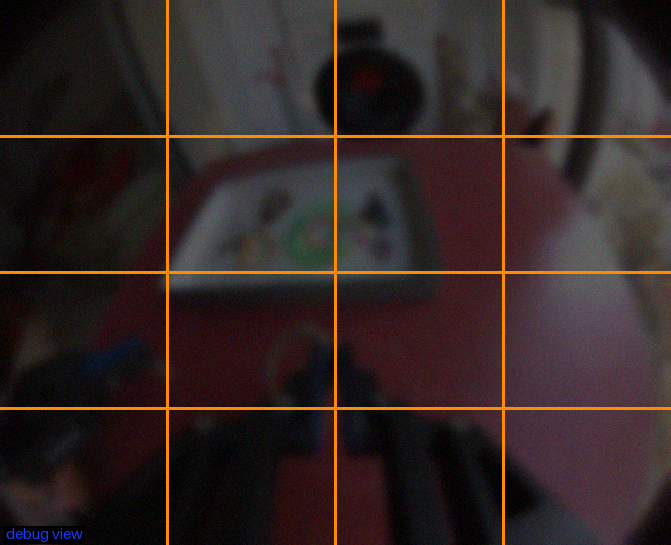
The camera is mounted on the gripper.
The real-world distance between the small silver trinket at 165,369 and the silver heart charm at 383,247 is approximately 26cm.
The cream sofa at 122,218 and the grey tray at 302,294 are 99cm apart.
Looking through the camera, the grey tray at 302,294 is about 22cm away.
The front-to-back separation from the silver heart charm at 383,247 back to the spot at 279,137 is 89cm.
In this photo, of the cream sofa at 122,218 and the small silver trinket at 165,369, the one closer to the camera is the small silver trinket.
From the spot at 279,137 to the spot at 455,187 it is 112cm.
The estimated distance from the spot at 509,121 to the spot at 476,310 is 74cm.
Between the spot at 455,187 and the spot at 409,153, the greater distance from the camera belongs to the spot at 409,153.
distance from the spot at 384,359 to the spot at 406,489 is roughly 16cm
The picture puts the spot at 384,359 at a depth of 20cm.
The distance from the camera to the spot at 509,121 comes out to 52cm.
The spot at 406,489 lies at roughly 4cm from the camera.
